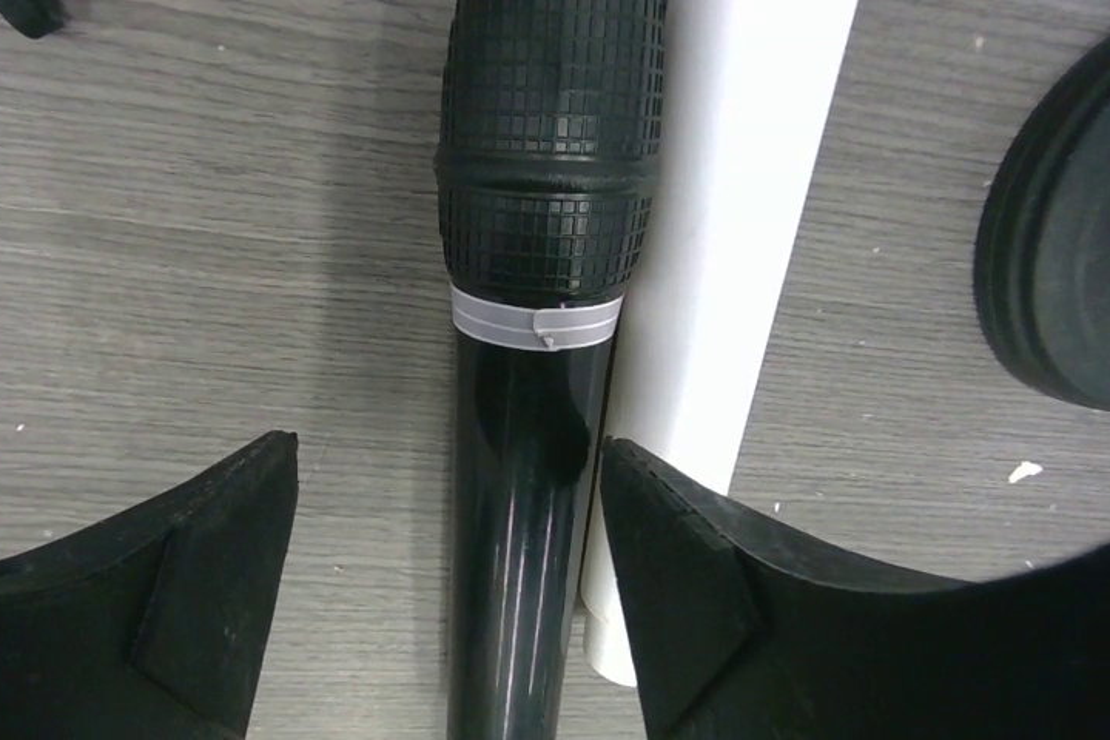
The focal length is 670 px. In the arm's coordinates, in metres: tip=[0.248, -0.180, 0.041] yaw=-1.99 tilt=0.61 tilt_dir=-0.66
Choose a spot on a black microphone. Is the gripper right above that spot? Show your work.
Black microphone: at (551, 119)
Going straight down, the gripper lands at: (431, 413)
Offset right in the image: about 0.017 m
Offset up in the image: about 0.069 m
Image right, in the arm's axes = (cos(yaw), sin(yaw)) = (cos(-1.99), sin(-1.99)) = (-0.407, -0.913)
Image up, in the arm's axes = (-sin(yaw), cos(yaw)) = (0.913, -0.407)
Move = offset right * image right + offset up * image up = 0.017 * (-0.407, -0.913) + 0.069 * (0.913, -0.407) = (0.056, -0.044) m
New position = tip + move = (0.248, -0.180) + (0.056, -0.044) = (0.304, -0.224) m
Distance to move = sqrt(0.056^2 + (-0.044)^2) = 0.071 m
Lined up (within 0.02 m)? 0.071 >= 0.02, so no
